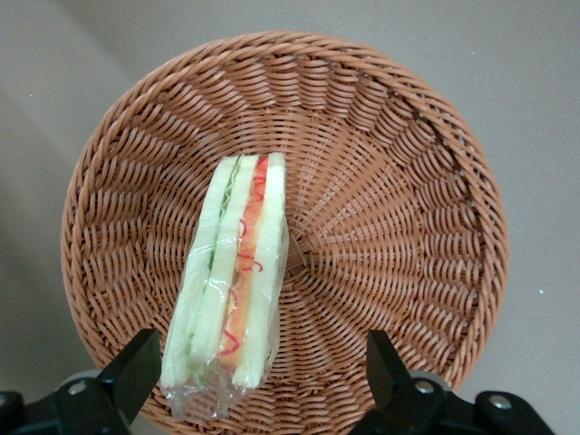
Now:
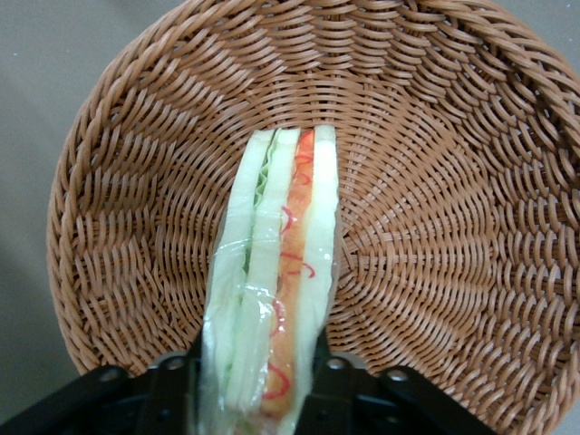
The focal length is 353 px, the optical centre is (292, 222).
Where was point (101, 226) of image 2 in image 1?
[103, 234]
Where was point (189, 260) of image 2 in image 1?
[175, 260]
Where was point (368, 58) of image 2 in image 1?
[312, 98]
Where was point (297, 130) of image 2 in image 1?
[257, 156]
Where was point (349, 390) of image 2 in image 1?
on the gripper
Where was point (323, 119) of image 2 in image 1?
[278, 146]
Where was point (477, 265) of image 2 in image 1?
[406, 261]
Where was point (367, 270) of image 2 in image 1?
[317, 266]
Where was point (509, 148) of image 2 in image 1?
[424, 168]
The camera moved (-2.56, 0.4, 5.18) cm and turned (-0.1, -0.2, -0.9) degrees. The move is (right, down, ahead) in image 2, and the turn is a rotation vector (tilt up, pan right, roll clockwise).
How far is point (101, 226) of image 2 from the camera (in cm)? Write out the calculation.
In image 1: (103, 234)
Lens distortion: small
With the camera's turn undone = (103, 234) rotated by (0.1, 0.2, 0.9) degrees = (104, 230)
Shift in y = 230 - 226 = 4 px, too small to triangulate
Depth by eye: about 19.9 cm
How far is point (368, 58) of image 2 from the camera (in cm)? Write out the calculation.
In image 1: (312, 98)
Lens distortion: small
With the camera's turn undone = (312, 98) rotated by (0.1, 0.2, 0.9) degrees = (315, 98)
Shift in x = 315 - 368 = -53 px
Pixels from centre = 315 - 292 = 23 px
Depth = (focal length * move right - pixels from centre * move ahead) / shift = (353 * (-2.56) - 23 * 5.18) / (-53) = (-903.68 - 119.14) / (-53) = -1022.82 / (-53) = 19.3 cm
